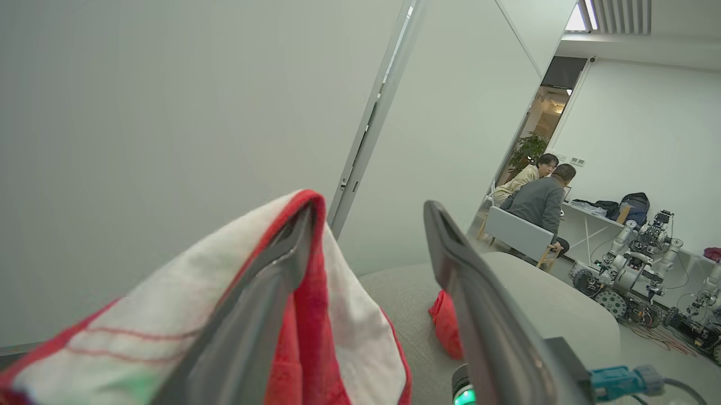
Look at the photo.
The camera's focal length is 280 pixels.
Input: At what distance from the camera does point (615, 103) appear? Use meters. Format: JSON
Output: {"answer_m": 3.29}
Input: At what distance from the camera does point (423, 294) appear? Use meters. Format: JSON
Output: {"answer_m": 0.61}
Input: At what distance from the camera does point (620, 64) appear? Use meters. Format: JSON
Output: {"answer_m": 3.27}
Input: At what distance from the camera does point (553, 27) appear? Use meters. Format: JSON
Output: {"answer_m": 1.20}
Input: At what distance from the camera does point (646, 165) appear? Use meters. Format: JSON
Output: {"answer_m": 3.07}
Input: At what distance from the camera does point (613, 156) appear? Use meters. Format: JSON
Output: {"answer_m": 3.31}
